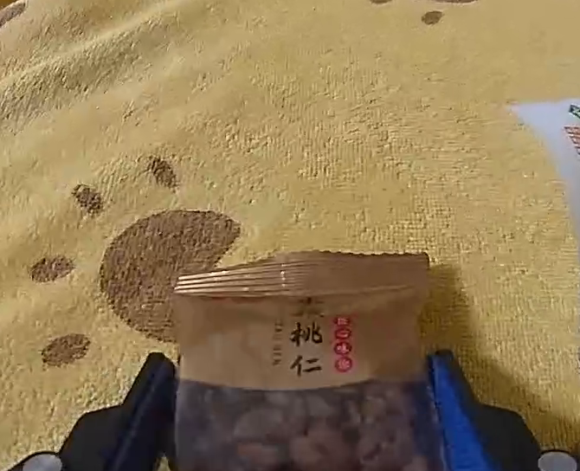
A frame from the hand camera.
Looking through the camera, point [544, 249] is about 5.8 in away.
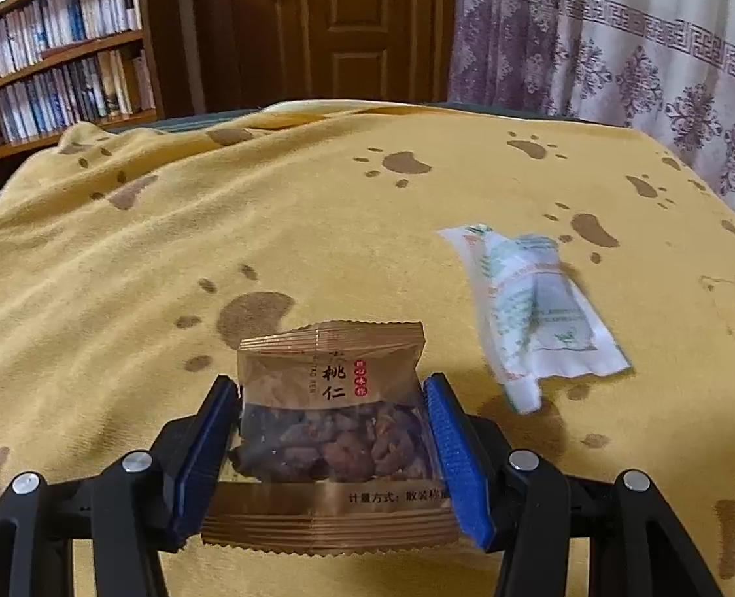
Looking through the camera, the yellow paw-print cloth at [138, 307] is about 7.4 in away.
